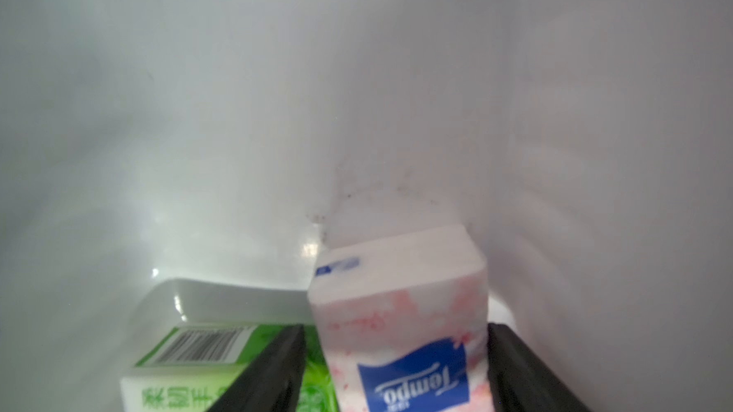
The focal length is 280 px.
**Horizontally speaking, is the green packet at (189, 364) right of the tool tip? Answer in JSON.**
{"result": false}

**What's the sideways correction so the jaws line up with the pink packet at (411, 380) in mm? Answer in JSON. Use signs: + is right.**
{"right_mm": 6}

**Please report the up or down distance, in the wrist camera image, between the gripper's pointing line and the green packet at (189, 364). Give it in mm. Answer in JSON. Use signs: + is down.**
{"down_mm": 3}

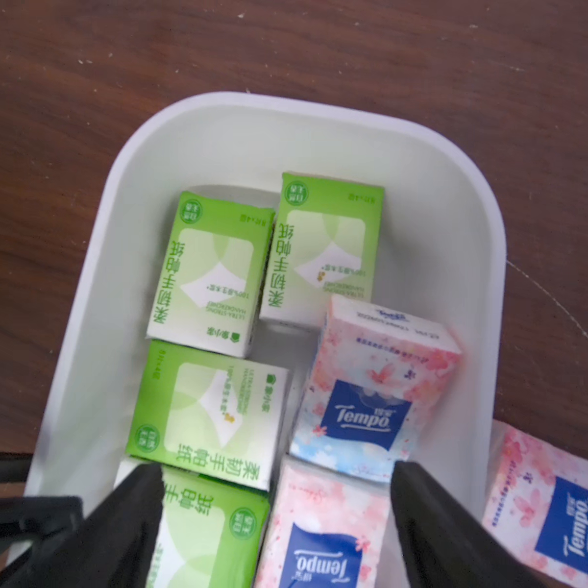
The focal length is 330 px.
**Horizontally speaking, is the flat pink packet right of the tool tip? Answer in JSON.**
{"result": true}

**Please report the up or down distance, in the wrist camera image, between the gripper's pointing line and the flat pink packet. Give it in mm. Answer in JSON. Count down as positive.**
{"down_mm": 67}

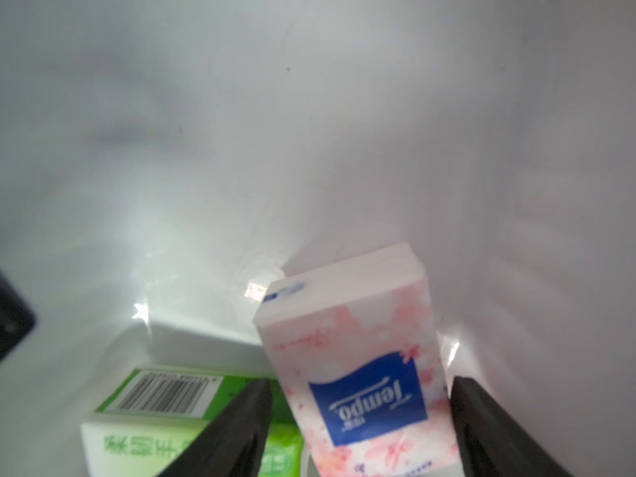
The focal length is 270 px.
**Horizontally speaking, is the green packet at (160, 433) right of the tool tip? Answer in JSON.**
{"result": false}

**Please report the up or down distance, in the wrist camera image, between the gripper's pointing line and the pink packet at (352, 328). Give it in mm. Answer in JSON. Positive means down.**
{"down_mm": -31}

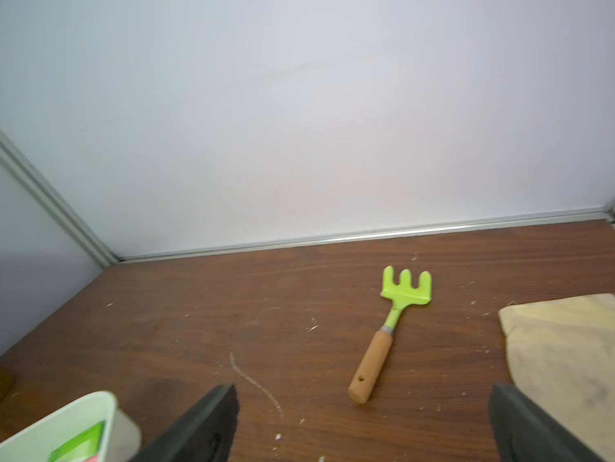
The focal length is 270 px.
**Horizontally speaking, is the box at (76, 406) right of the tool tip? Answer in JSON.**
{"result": false}

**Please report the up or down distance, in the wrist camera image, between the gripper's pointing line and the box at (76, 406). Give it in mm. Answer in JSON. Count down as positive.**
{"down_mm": 232}

